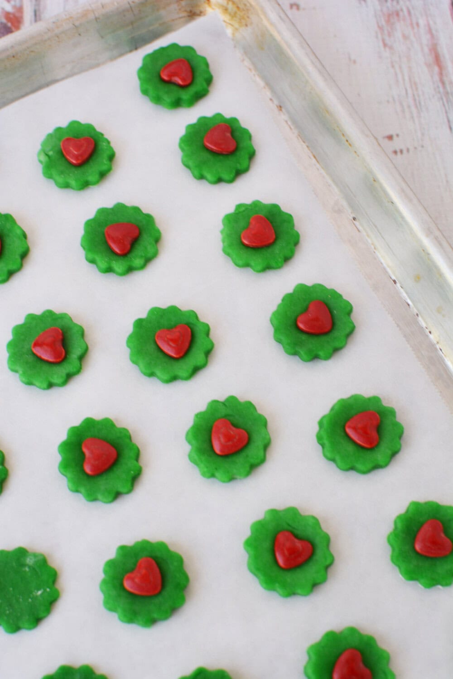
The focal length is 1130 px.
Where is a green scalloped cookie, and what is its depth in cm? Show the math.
Pixel: (99, 460)
Edges: (77, 426), (122, 493)
Apparent span = √((122 - 77)² + (493 - 426)²) = 81 px
Physical span ≈ 3.4 cm
Depth = focal length · physical span / apparent span = 1130 · 3.4 / 81 = 47.4 cm
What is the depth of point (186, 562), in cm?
46.7
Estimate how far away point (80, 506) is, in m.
0.48
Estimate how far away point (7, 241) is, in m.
0.52
